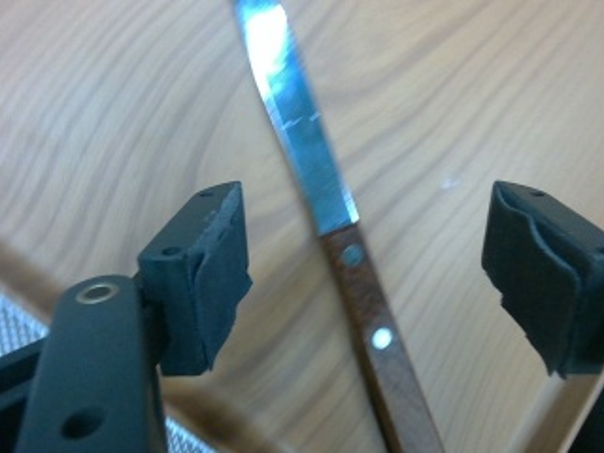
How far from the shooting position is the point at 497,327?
14.4cm

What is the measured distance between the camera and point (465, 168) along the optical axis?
0.149 meters

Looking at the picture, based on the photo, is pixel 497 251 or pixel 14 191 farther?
pixel 14 191

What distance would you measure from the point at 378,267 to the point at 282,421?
0.059 meters

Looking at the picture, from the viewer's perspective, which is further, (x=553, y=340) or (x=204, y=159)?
(x=204, y=159)

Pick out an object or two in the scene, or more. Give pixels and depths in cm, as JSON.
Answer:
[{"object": "knife", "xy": [344, 255], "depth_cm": 13.8}]

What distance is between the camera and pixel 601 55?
6.43 inches

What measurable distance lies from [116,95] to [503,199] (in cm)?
11.9

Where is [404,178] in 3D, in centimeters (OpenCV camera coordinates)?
(3.7, -1.7, 14.5)

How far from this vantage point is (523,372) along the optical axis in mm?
143

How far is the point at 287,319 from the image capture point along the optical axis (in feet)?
0.441

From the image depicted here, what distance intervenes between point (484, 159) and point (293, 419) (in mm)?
115

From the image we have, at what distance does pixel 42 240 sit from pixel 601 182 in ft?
0.664

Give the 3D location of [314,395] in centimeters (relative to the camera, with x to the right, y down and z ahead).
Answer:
(0.4, 5.5, 13.3)

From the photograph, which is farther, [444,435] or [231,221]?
[444,435]

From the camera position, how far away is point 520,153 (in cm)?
15.3

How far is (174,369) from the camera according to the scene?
0.080 metres

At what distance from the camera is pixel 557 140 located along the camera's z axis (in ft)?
0.512
